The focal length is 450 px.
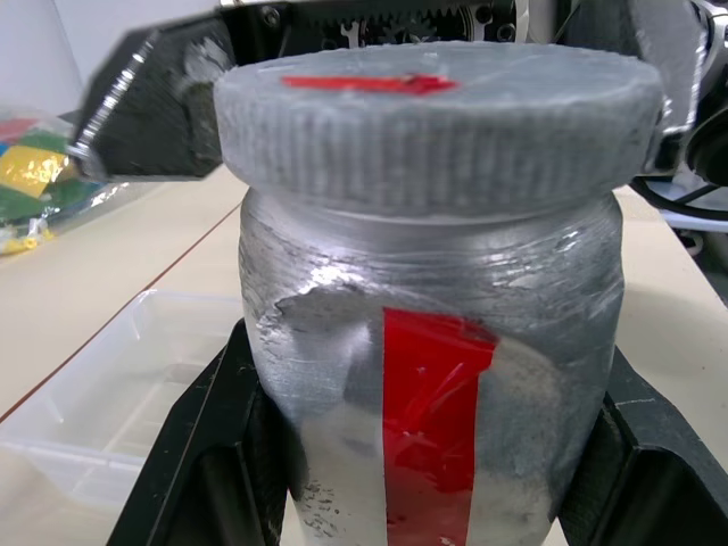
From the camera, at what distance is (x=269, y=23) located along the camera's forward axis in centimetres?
8.8

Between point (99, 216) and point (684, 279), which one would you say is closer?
point (684, 279)

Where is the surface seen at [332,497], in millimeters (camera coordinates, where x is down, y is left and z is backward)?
(33, 5, -66)

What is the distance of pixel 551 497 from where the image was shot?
6.4 cm

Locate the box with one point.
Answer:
[68, 438]

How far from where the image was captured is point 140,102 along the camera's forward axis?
0.060 m

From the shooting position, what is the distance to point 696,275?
0.934 ft

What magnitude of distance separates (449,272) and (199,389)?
39 mm

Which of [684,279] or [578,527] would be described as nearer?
[578,527]

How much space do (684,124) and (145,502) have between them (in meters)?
0.087

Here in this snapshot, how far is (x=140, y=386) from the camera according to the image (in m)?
0.217

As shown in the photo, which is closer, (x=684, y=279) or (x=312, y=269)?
(x=312, y=269)

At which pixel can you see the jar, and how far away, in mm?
[431, 375], 54 mm

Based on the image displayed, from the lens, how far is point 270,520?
6.6cm

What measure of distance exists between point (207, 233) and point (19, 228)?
14.9 cm

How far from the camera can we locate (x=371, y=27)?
0.322 ft

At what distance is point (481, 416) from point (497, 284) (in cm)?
1.6

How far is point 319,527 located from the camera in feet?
0.235

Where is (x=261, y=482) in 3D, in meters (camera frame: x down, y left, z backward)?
(0.030, 0.015, -0.063)
